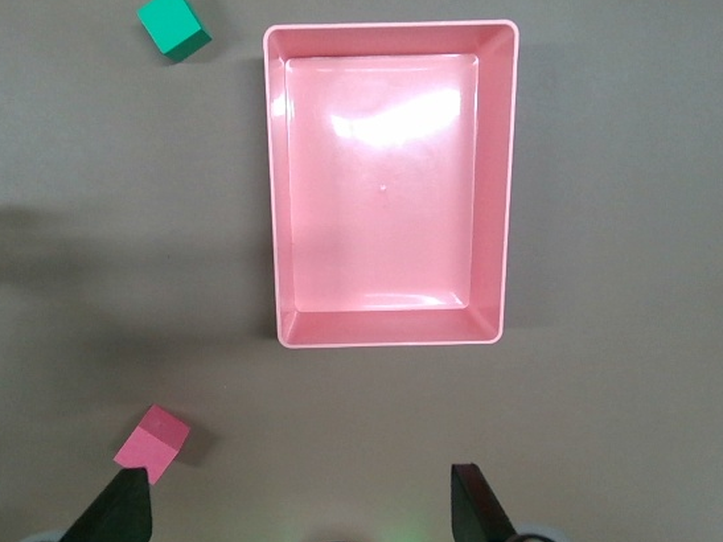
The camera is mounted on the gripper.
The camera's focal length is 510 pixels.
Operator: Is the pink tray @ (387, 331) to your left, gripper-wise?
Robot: Nope.
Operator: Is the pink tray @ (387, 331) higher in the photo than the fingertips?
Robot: Yep.
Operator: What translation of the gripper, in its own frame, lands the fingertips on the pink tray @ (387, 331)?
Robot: Right 0.075 m, down 0.039 m, forward 0.414 m.
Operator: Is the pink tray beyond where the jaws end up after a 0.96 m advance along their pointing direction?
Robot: Nope.
